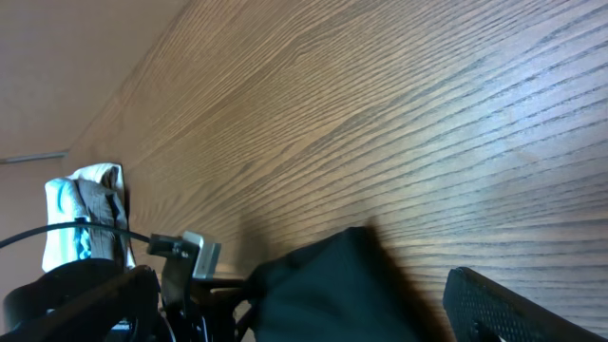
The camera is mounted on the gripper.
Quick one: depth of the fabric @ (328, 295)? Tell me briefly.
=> 285 mm from the camera.
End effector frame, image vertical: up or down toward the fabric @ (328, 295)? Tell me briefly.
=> It has to go down to point at the fabric @ (328, 295).
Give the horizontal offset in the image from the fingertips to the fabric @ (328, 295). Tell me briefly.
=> Best guess: 24 mm to the right.
